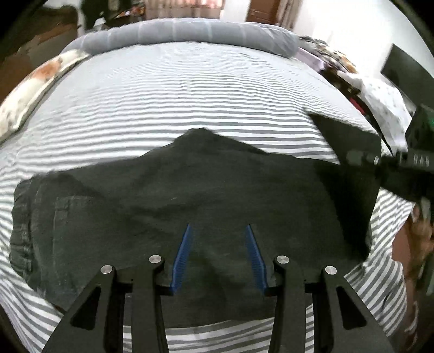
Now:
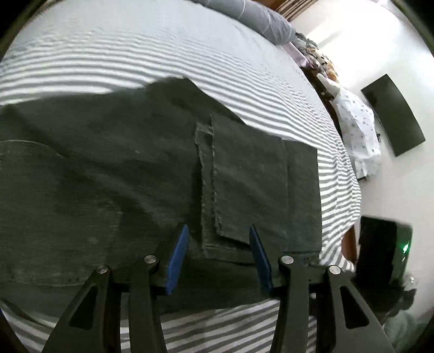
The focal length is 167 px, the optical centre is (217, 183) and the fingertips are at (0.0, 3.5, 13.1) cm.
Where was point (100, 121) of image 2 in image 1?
[141, 178]
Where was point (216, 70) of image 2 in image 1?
[232, 109]
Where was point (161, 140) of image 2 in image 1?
[193, 185]
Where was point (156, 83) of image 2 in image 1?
[180, 138]
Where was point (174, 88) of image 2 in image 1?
[196, 139]
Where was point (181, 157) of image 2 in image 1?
[211, 196]
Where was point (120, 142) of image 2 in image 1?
[159, 192]
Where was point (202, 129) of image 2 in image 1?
[227, 169]
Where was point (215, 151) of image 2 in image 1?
[240, 185]
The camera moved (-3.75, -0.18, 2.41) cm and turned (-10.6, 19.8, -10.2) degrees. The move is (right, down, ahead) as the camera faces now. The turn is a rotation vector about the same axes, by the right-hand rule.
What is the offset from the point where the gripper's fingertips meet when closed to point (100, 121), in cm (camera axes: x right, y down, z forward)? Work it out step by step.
Match in image 1: (141, 178)
Lens distortion: too large to triangulate
Depth by eye ≈ 11.2 cm
Right of the camera ≈ -10.3 cm
Down from the camera ≈ -5.4 cm
Offset = (right, down, depth) − fingertips = (-10.3, -5.4, 11.2) − (0.0, 3.5, 13.1) = (-10.3, -8.9, -1.9) cm
Between the fingers? no
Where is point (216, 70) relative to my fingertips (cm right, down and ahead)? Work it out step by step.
Match in image 1: (232, 109)
Lens distortion: too large to triangulate
Depth by eye ≈ 24.3 cm
Right of the camera ≈ -0.3 cm
Down from the camera ≈ -19.6 cm
Offset = (right, down, depth) − fingertips = (-0.3, -19.6, 24.3) − (0.0, 3.5, 13.1) = (-0.3, -23.1, 11.2) cm
Between the fingers? no
